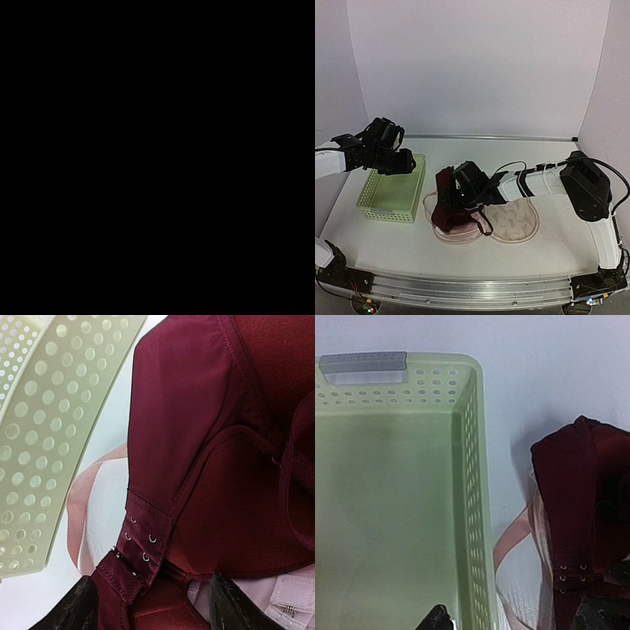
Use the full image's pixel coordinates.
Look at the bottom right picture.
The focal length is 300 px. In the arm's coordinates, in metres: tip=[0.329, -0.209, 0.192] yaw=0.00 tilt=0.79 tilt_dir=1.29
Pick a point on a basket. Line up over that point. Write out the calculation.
Basket: pixel (473, 480)
Spot straight below the gripper: (462, 581)
Gap right in the image ≈ 0.001 m
Gap up in the image ≈ 0.082 m
Image right, in the arm's axes = (cos(yaw), sin(yaw)) = (cos(0.00), sin(0.00)) = (1.000, 0.000)
Image up, in the arm's axes = (-sin(yaw), cos(yaw)) = (0.000, 1.000)
Move = gap right * image right + gap up * image up = 0.001 * (1.000, 0.000) + 0.082 * (0.000, 1.000) = (0.001, 0.082) m
Goal = tip + move = (0.329, -0.209) + (0.001, 0.082) = (0.330, -0.127) m
Length of the move = sqrt(0.001^2 + 0.082^2) = 0.082 m
Lined up already (within 0.02 m)? 0.082 >= 0.02, so no
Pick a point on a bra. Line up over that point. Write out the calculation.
Bra: pixel (584, 489)
Spot straight below the gripper: (462, 581)
Gap right in the image ≈ 0.103 m
Gap up in the image ≈ 0.083 m
Image right, in the arm's axes = (cos(yaw), sin(yaw)) = (cos(0.00), sin(0.00)) = (1.000, 0.000)
Image up, in the arm's axes = (-sin(yaw), cos(yaw)) = (0.000, 1.000)
Move = gap right * image right + gap up * image up = 0.103 * (1.000, 0.000) + 0.083 * (0.000, 1.000) = (0.103, 0.083) m
Goal = tip + move = (0.329, -0.209) + (0.103, 0.083) = (0.432, -0.126) m
Length of the move = sqrt(0.103^2 + 0.083^2) = 0.132 m
Lined up already (within 0.02 m)? 0.132 >= 0.02, so no
